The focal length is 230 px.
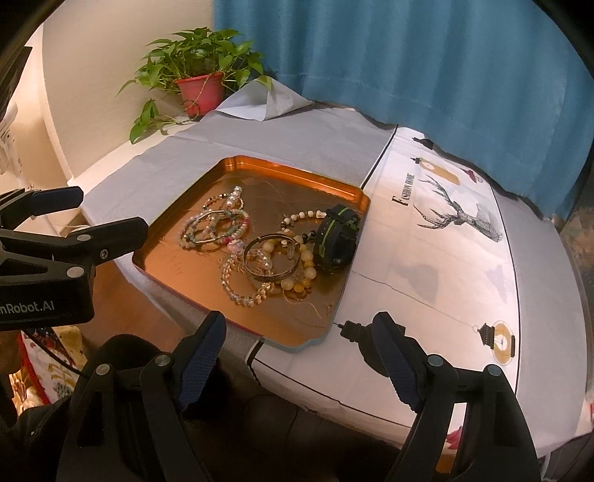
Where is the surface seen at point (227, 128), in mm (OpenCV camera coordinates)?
(-181, -313, 506)

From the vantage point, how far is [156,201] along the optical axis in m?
0.31

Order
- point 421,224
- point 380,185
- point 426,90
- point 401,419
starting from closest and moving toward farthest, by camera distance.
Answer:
point 401,419 → point 421,224 → point 380,185 → point 426,90

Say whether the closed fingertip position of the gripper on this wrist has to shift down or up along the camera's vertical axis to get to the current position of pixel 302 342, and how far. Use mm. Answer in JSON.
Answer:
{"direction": "down", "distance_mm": 46}

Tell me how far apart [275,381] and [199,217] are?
22.7 centimetres

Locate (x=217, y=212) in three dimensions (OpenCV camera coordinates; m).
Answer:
(-0.107, -0.052, 0.292)

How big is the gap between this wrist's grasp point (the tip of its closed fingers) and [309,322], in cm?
8.7

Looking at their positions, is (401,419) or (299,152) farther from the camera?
(299,152)

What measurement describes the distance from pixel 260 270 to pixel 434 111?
62.7 centimetres

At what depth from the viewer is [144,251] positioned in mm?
250

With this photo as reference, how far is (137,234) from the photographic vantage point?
0.10m

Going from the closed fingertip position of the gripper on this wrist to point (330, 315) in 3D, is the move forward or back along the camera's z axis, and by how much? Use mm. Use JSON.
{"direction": "forward", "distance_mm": 84}

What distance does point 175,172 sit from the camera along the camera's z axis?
0.37 metres

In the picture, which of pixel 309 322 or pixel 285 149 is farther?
pixel 285 149

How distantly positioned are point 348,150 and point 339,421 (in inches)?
18.58

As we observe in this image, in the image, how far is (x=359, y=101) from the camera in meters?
0.57

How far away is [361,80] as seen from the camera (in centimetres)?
52.1

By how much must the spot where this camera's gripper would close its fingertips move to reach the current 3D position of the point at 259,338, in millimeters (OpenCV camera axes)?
(-36, 44, 68)

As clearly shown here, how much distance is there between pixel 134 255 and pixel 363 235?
29.4 centimetres

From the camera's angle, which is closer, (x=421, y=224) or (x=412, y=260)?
(x=412, y=260)

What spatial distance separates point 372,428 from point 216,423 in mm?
584

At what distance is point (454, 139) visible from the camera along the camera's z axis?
1.440 ft

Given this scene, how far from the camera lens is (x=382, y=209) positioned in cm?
32.5

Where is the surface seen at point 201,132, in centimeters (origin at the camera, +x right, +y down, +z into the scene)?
(-24.5, -30.0, 49.0)

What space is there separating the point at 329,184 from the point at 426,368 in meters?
0.31

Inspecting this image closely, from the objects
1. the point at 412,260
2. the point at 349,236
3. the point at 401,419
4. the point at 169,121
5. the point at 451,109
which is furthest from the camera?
the point at 169,121
